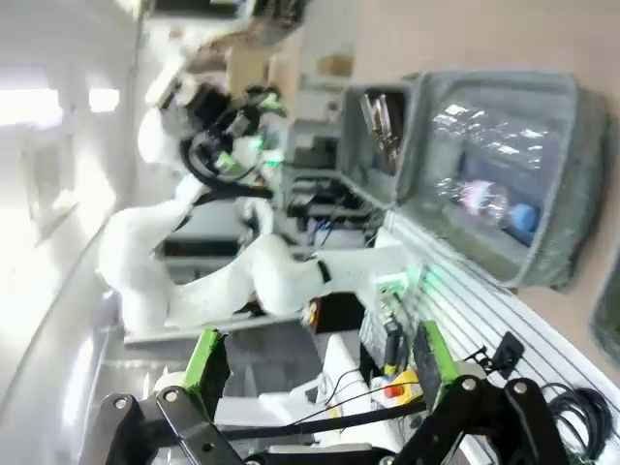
From the viewpoint of this photo, the spot at pixel column 384, row 197 is 0.66 m away.
Looking at the spot at pixel column 142, row 92 and the spot at pixel column 395, row 103, the camera sits closer to the spot at pixel column 395, row 103.
The spot at pixel column 94, row 119 sits 3.10 m from the camera.
Measured from the camera, the spot at pixel column 510, row 59 is 0.39 m away.
Measured from the camera, the spot at pixel column 326, row 95 is 2.91 m away.
